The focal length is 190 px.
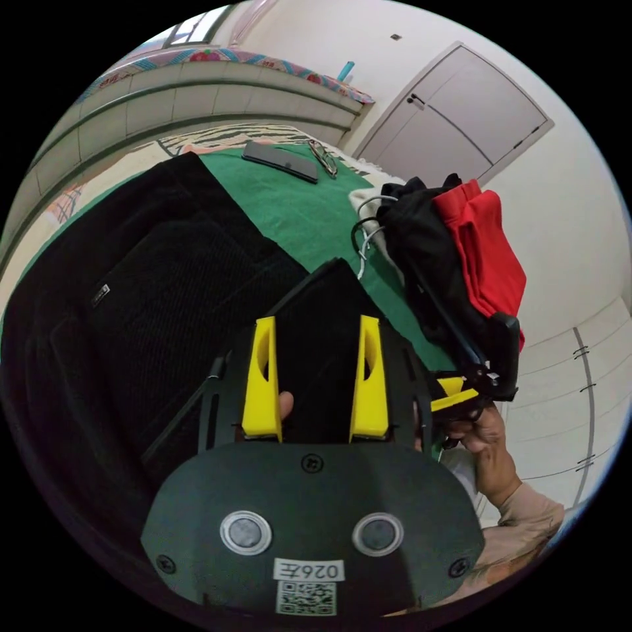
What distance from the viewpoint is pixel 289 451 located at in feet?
0.162

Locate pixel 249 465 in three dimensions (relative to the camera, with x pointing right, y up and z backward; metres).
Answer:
(-0.021, -0.044, -0.045)

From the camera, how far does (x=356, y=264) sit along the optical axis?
0.365m

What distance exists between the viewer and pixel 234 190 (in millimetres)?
293

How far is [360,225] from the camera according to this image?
402 millimetres

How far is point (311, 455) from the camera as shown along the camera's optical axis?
4.9 cm

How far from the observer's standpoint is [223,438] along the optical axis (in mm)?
58

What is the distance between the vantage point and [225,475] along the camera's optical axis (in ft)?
0.135

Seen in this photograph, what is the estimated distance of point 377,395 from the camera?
7.4 cm

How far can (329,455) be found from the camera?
4.8 cm

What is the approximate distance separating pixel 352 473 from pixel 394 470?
0.014 metres

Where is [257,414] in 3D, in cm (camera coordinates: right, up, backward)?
(-2.4, -3.7, -6.7)

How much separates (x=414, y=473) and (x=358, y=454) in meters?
0.020

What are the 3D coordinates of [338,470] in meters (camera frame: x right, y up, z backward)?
(0.006, -0.044, -0.045)
